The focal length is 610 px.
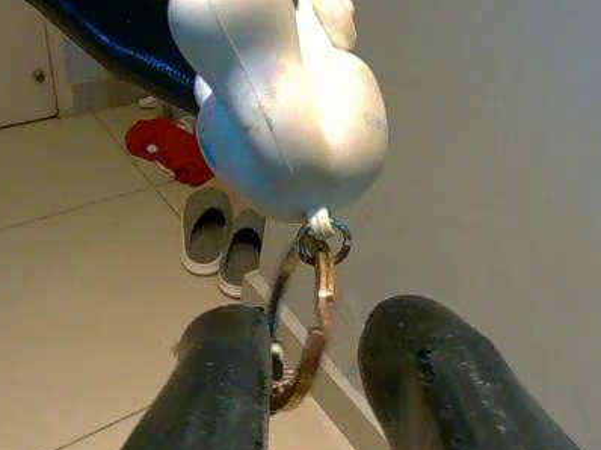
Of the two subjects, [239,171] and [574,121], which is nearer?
[239,171]

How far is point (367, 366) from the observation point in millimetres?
91

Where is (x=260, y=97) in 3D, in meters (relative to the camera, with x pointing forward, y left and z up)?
(0.093, 0.006, 0.019)

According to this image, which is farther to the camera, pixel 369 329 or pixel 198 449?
pixel 369 329

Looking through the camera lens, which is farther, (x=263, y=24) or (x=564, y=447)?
(x=263, y=24)

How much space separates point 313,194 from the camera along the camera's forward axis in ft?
0.327

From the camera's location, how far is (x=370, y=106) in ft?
0.334

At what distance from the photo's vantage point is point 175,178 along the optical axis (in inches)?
53.63

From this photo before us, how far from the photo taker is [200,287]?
1.145 meters

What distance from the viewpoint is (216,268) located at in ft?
3.838

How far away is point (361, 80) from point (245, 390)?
5.6cm

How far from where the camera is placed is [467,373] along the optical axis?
2.74 inches

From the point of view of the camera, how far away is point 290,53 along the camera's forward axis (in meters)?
0.094

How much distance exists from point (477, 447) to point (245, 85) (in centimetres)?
6.0

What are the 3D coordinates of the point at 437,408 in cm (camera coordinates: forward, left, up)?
(6.8, -1.5, -2.1)

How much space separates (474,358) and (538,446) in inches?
0.53

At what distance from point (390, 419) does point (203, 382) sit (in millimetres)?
29

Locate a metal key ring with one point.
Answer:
(305,323)
